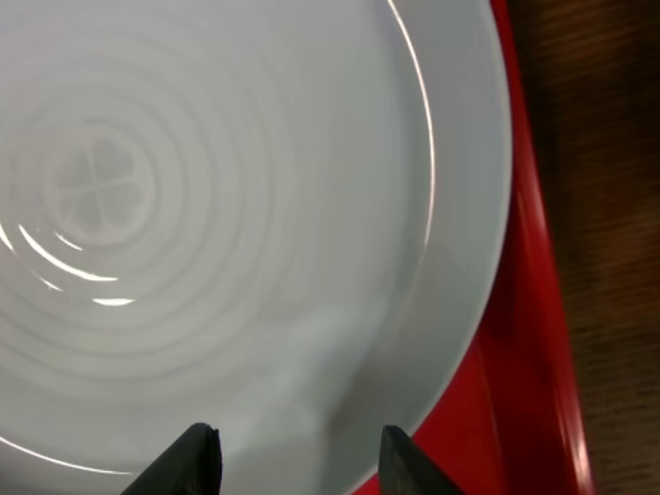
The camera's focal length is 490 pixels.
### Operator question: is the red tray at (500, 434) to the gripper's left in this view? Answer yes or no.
No

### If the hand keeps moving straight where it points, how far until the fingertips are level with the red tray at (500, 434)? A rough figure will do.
Approximately 2cm.

